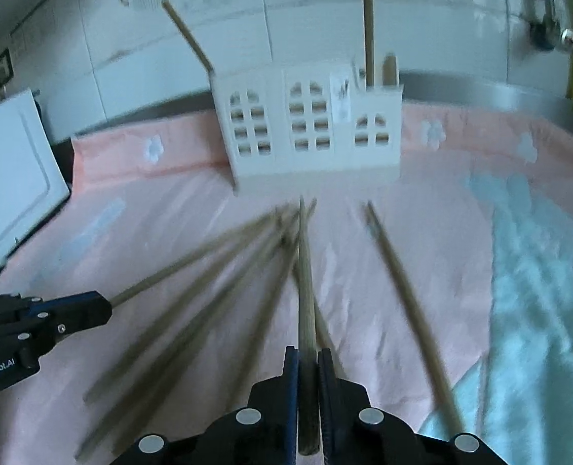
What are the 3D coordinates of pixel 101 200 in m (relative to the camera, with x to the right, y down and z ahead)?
(-0.309, -0.064, 0.455)

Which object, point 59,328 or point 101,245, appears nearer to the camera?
point 59,328

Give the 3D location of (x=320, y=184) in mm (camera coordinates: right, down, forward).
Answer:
(37, -52, 335)

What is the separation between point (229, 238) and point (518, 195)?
321 millimetres

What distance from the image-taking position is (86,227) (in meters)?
0.383

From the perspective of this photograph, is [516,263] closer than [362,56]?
Yes

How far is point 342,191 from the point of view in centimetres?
32.7

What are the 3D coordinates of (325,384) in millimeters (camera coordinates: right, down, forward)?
(12, 48, 89)

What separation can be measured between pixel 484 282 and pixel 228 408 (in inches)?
7.56

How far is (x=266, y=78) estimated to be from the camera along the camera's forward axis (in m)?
0.277

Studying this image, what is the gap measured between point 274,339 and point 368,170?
0.217 meters

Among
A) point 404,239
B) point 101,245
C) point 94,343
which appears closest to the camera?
point 94,343

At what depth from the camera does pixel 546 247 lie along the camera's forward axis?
20.9cm

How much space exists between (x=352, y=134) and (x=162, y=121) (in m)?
0.305

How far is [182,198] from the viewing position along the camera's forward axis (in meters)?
0.376

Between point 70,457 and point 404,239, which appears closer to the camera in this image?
point 70,457

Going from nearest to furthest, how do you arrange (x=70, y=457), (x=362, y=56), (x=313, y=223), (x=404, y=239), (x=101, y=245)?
(x=70, y=457) → (x=404, y=239) → (x=313, y=223) → (x=101, y=245) → (x=362, y=56)

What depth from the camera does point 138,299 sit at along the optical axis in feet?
0.764

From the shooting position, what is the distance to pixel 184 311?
0.705 feet

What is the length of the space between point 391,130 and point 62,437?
0.391 meters

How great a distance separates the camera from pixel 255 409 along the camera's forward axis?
0.247 feet

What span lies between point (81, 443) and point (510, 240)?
36.5 centimetres

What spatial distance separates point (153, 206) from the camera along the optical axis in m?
0.376
